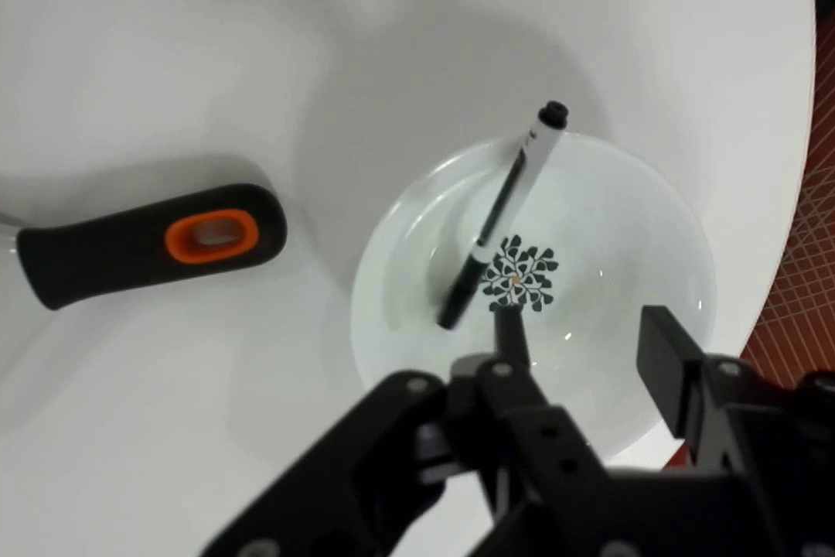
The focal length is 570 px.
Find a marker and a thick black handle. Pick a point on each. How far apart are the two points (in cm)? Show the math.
Marker: at (553, 114), depth ≈ 19.9 cm
Thick black handle: at (127, 250), depth ≈ 23.4 cm
Offset across the image ≈ 17.7 cm
Depth offset = 23.4 - 19.9 = 3.5 cm
Straight-line distance = √(offset across the image² + depth offset²) = √(17.7² + 3.5²) = 18.0 cm
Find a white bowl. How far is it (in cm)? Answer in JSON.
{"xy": [604, 254], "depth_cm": 27.6}
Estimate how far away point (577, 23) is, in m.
0.254
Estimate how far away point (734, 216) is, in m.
0.293
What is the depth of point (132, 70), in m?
0.240
